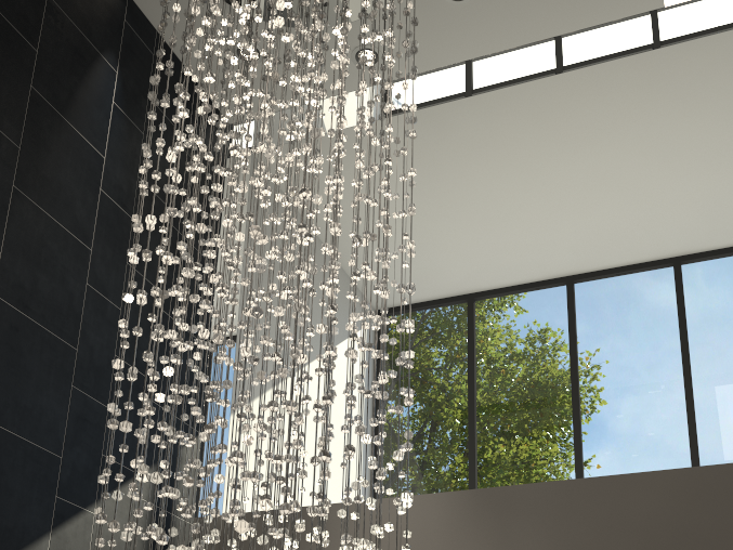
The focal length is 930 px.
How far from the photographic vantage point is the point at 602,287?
25.9ft

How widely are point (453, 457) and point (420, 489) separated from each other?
1.26 feet

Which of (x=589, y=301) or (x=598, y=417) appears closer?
(x=598, y=417)

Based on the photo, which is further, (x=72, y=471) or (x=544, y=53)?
(x=544, y=53)

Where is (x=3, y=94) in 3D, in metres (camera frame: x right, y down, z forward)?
(-1.63, -0.78, 4.53)

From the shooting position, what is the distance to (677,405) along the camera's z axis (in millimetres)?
7128

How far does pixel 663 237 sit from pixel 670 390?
47.6 inches

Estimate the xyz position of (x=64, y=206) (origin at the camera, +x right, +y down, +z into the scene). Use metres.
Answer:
(-1.46, -0.31, 4.75)

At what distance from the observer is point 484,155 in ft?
22.3

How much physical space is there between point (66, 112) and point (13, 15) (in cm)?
46

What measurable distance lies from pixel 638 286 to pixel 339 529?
12.5ft

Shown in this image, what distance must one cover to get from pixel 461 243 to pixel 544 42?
2.09 metres

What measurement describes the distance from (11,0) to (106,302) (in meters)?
1.42

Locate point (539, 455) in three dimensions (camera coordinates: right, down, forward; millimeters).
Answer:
(1391, 1423, 7344)

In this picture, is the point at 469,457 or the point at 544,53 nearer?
the point at 544,53

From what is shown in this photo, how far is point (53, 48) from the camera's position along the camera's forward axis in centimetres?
497

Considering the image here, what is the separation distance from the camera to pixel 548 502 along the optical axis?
4.74 meters

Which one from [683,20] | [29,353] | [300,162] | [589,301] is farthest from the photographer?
[589,301]

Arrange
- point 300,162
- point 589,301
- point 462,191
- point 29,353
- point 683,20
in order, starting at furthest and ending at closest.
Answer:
point 589,301 → point 462,191 → point 683,20 → point 300,162 → point 29,353

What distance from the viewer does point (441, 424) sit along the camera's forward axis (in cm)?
782

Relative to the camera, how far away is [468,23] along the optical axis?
5.83 m

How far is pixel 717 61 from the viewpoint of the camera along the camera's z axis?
6002 millimetres

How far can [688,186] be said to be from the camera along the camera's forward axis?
7.01m
